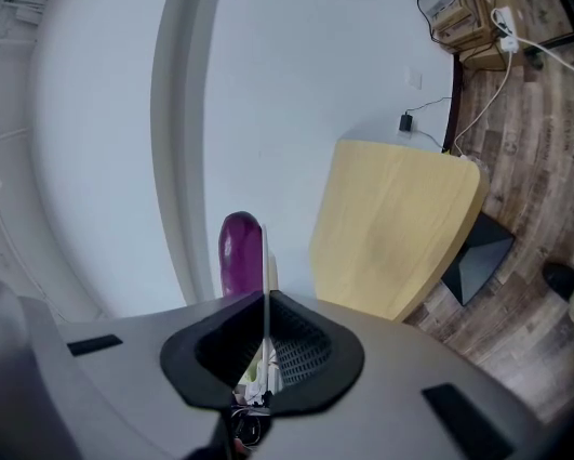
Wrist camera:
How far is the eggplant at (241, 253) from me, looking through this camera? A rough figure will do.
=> About 14 cm from the camera.
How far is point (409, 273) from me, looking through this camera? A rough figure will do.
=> About 25 cm from the camera.
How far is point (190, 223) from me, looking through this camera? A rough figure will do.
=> About 87 cm from the camera.
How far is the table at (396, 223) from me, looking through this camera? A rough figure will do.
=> About 30 cm from the camera.
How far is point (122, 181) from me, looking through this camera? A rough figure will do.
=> About 54 cm from the camera.
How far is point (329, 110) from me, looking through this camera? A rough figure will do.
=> About 60 cm from the camera.
